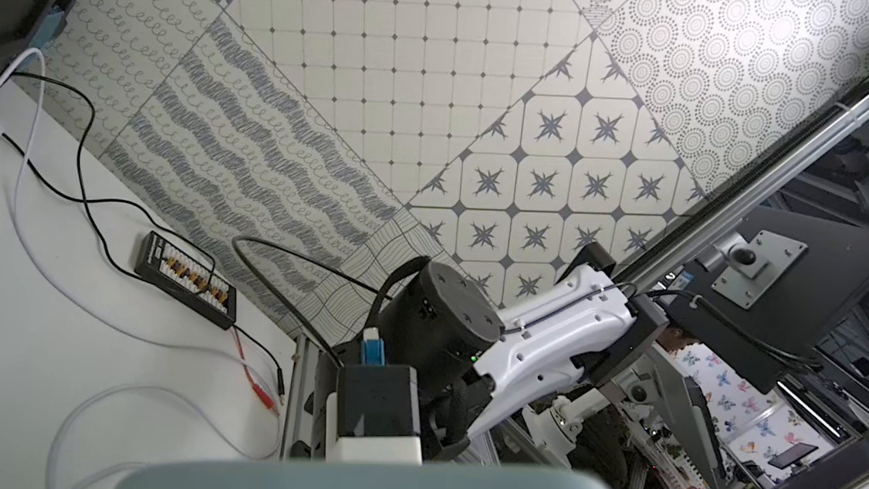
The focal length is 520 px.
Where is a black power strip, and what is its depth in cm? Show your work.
Location: (167, 267)
Edges: (140, 249), (235, 315)
Apparent span = sqrt((235 - 140)^2 + (315 - 249)^2) = 116 px
Actual span ≈ 14.5 cm
Distance = focal length * actual span / apparent span = 520 * 14.5 / 116 = 65.0 cm
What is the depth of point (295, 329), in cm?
84.1
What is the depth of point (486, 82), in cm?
72.2
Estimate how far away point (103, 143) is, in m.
0.747
